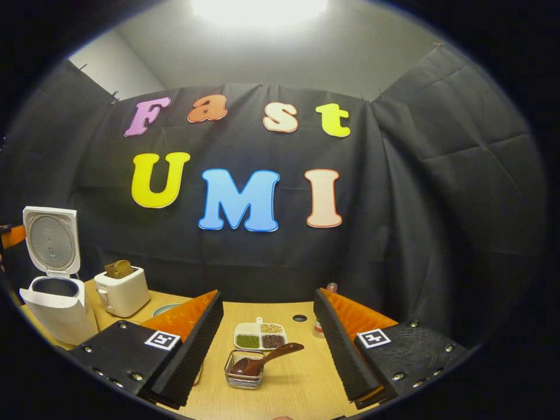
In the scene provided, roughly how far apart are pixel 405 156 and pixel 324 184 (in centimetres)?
44.5

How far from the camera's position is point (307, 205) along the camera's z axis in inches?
31.76

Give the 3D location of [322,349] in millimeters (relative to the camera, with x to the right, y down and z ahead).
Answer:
(125, 429, 362)

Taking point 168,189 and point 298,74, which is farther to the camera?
point 298,74

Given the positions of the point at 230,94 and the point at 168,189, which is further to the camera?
the point at 230,94

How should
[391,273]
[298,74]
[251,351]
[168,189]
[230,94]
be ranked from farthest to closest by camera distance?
1. [298,74]
2. [230,94]
3. [168,189]
4. [391,273]
5. [251,351]

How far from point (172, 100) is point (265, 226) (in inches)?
39.64

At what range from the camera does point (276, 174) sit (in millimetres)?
809

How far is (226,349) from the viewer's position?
352 mm

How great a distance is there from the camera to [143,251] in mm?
692

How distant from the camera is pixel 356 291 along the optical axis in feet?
2.318

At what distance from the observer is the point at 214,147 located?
0.797m

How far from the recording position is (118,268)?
1.363 feet

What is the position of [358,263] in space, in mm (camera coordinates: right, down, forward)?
(348, 262, 740)

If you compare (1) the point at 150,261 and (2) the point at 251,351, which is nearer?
(2) the point at 251,351

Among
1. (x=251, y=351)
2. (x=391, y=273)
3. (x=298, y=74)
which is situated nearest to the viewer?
(x=251, y=351)

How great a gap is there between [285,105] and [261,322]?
113.4 centimetres

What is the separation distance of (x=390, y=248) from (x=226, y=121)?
1027mm

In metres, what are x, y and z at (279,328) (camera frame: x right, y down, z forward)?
(0.005, 0.421, 0.479)

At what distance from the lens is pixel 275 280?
29.56 inches

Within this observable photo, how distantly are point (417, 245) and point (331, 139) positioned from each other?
0.693m

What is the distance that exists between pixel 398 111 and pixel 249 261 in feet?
3.795

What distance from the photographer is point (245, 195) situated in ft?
2.570
